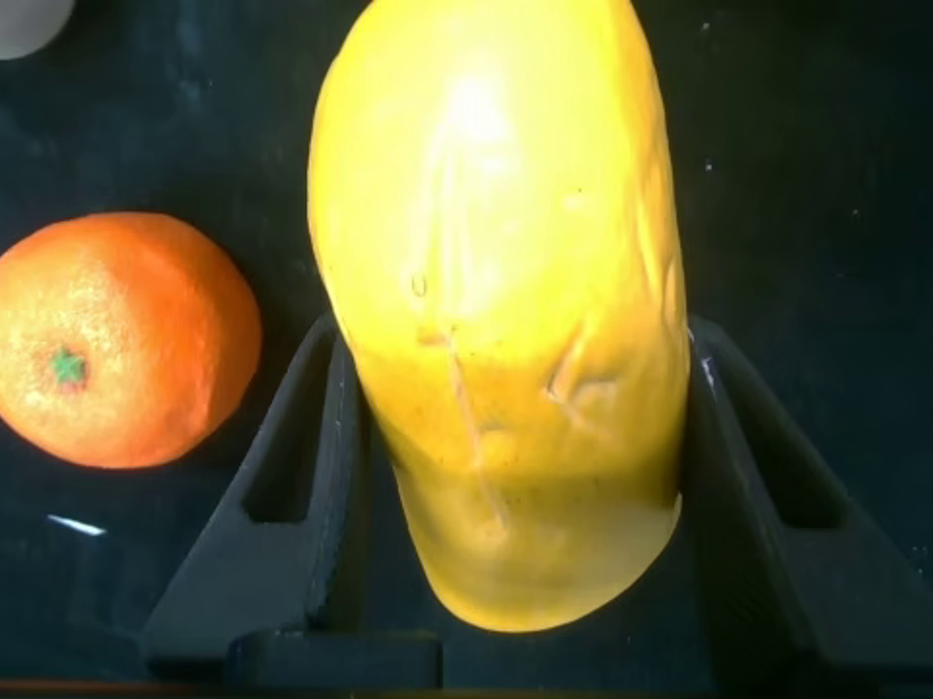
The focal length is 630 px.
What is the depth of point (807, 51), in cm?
18.0
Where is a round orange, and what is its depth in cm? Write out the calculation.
Position in the image: (113, 340)
Opposite edges: (113, 212), (113, 468)
Apparent size = 468 - 212 = 256 px
True size ≈ 7.0 cm
Distance = focal length × true size / apparent size = 630 × 7.0 / 256 = 17.2 cm
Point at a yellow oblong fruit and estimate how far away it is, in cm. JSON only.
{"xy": [494, 292], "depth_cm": 9.0}
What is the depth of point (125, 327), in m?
0.16
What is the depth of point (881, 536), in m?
0.09
